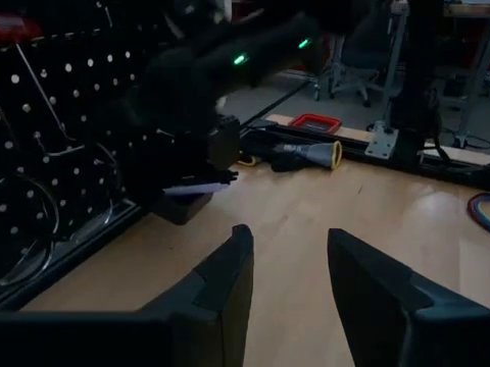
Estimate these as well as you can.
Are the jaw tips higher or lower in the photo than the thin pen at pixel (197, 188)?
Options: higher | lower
lower
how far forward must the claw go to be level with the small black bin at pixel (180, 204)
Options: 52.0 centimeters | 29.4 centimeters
29.4 centimeters
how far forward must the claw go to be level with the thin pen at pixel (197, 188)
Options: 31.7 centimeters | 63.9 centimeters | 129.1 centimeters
31.7 centimeters
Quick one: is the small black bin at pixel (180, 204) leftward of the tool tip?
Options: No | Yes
Yes
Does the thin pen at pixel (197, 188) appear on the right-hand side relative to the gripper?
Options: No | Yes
No
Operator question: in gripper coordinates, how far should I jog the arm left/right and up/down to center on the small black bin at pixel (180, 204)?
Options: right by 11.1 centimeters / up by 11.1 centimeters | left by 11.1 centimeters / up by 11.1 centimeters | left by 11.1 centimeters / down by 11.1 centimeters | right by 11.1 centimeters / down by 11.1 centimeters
left by 11.1 centimeters / down by 11.1 centimeters
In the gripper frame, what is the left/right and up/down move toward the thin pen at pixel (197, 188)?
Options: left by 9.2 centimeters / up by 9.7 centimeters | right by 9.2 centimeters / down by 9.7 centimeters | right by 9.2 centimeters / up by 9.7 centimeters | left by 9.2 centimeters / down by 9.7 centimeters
left by 9.2 centimeters / down by 9.7 centimeters
